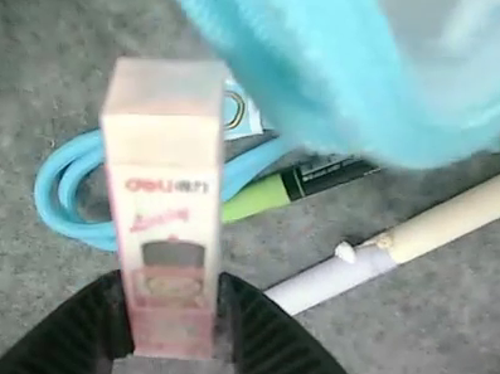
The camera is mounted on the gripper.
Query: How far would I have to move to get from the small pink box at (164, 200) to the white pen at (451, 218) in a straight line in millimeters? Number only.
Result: 120
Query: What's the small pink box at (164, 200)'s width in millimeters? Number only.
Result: 20
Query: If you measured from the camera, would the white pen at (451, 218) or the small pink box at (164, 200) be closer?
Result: small pink box
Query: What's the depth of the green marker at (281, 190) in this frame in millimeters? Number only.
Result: 182
